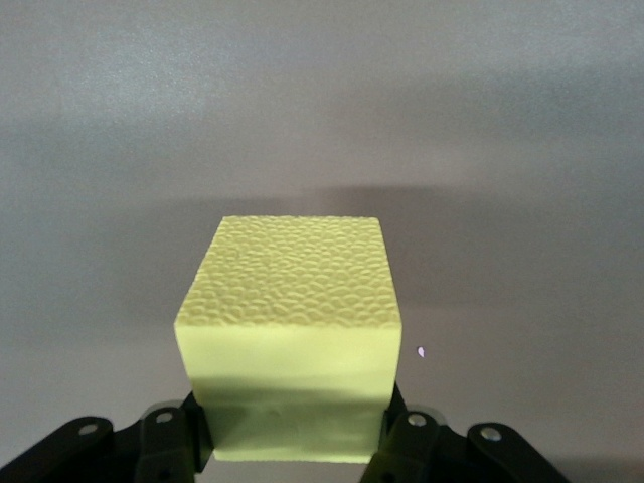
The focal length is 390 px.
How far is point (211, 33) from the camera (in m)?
0.197
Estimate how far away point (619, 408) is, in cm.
27.3
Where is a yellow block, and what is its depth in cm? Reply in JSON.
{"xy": [287, 326], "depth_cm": 10.2}
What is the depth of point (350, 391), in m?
0.114
